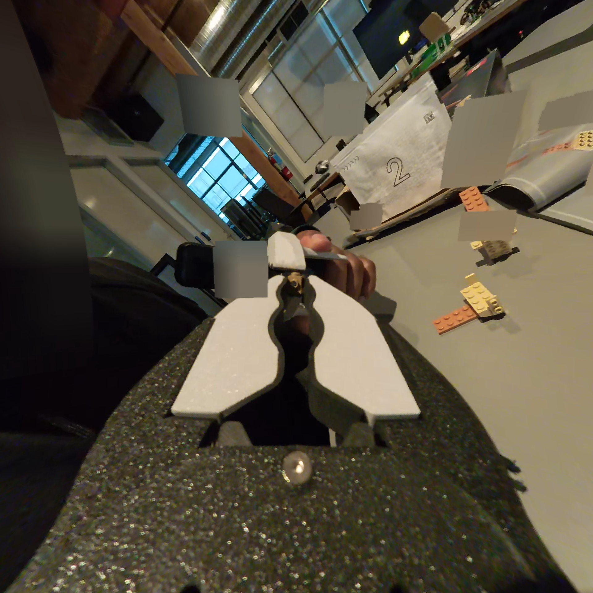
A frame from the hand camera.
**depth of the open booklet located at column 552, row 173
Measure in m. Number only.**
0.214

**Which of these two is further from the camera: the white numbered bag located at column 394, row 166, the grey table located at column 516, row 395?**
white numbered bag

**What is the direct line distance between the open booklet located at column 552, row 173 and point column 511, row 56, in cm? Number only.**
67.5

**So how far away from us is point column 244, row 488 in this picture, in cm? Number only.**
4.7

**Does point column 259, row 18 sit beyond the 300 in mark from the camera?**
No.

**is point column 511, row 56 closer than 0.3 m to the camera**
No.

